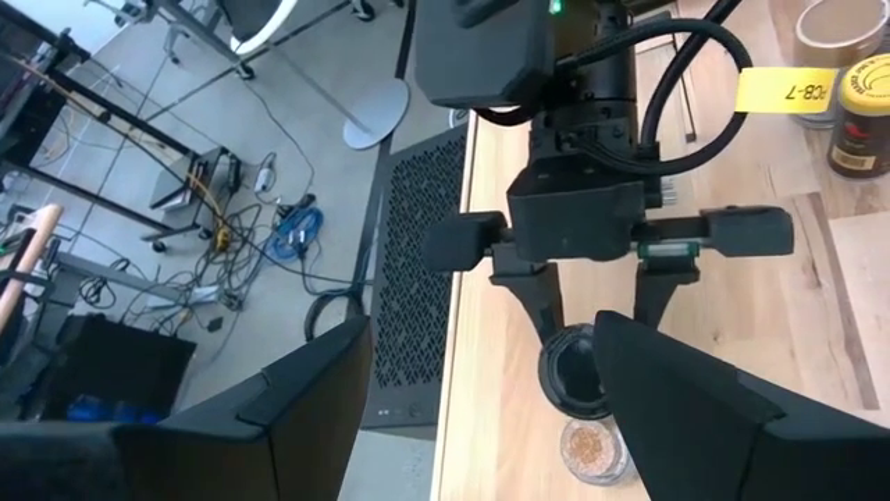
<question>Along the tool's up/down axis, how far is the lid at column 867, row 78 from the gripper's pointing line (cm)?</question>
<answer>6.5 centimeters up.</answer>
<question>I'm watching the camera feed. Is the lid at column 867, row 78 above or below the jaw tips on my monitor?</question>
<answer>Above.</answer>
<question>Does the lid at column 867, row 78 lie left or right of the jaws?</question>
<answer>Right.</answer>
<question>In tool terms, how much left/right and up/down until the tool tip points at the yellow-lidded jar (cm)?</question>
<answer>32.8 centimeters right / 1.9 centimeters up.</answer>
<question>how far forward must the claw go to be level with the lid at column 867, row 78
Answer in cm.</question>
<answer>26.7 centimeters.</answer>
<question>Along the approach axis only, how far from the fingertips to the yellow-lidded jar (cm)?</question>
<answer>28.2 centimeters.</answer>
